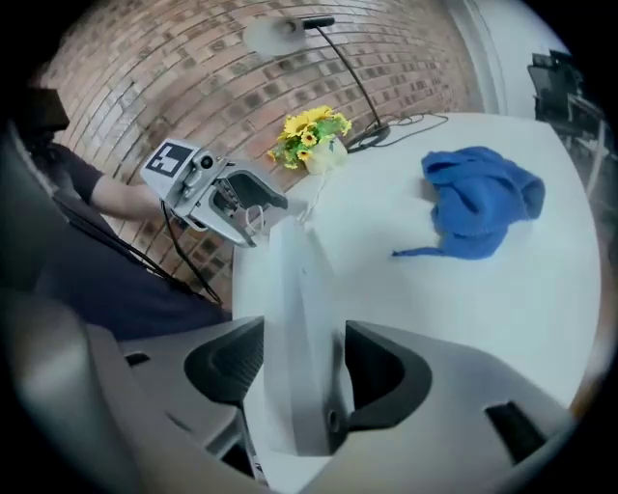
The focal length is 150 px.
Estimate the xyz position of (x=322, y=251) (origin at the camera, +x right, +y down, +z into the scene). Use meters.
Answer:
(0.019, 0.007, 0.183)

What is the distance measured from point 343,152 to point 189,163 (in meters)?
0.375

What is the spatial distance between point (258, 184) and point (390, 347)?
20.7 centimetres

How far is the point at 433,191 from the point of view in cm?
13.9

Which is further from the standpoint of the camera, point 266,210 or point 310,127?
point 266,210

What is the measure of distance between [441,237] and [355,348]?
0.119 meters

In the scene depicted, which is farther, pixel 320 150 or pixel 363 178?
pixel 320 150

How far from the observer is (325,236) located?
0.648ft

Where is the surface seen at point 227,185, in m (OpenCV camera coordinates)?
(-0.111, -0.083, 0.179)

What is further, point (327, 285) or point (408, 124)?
point (408, 124)

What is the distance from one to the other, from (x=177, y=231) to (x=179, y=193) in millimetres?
327

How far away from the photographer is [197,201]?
153 mm

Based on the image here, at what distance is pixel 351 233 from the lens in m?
0.175

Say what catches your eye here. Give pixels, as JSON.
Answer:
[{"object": "power strip", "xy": [294, 310]}]

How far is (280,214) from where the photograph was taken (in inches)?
13.72

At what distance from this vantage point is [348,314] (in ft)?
0.376

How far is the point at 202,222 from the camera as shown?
0.150 m

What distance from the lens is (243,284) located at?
238 mm
